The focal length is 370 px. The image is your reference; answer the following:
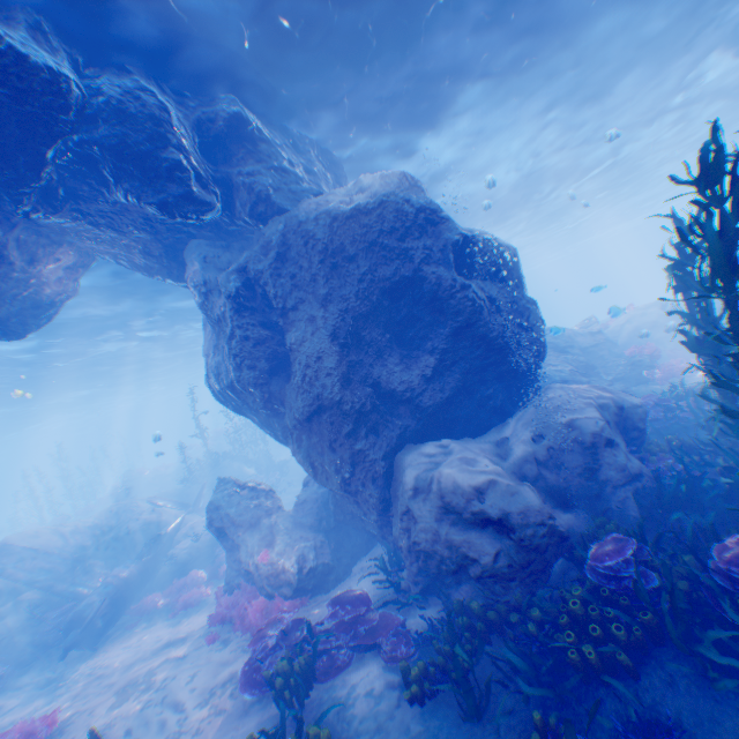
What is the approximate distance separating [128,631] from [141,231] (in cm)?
1414

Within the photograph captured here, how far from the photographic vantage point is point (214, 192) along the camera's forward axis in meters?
8.41

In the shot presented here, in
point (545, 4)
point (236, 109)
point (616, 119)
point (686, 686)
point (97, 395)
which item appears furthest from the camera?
point (97, 395)

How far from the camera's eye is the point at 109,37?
6.76 metres

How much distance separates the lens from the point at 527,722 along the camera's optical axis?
17.5 feet

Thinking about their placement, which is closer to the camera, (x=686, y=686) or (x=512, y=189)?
(x=686, y=686)

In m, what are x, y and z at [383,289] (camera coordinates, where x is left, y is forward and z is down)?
(-0.35, 8.98, -1.95)

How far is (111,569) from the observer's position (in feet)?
55.2

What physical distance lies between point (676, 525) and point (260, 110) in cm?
1339

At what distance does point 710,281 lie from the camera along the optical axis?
4457 millimetres

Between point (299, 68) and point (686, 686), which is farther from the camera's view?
point (299, 68)

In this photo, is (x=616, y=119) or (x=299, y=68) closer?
(x=299, y=68)

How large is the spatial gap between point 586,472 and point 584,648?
3.37 metres

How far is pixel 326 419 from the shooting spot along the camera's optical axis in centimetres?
895

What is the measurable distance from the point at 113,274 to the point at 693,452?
68.0 feet

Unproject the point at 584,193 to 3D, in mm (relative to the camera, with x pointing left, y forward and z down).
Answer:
(-17147, 29422, -14021)

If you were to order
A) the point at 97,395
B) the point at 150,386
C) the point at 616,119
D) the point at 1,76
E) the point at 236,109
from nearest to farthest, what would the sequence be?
the point at 1,76 → the point at 236,109 → the point at 616,119 → the point at 97,395 → the point at 150,386

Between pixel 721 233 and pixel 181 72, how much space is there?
1011 centimetres

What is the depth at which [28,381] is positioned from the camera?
27.3 metres

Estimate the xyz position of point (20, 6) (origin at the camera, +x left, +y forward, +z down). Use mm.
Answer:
(5546, 5867, -5766)

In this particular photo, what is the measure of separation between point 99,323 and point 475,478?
887 inches

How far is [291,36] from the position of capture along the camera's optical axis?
7953mm

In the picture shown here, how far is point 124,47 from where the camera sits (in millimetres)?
7020
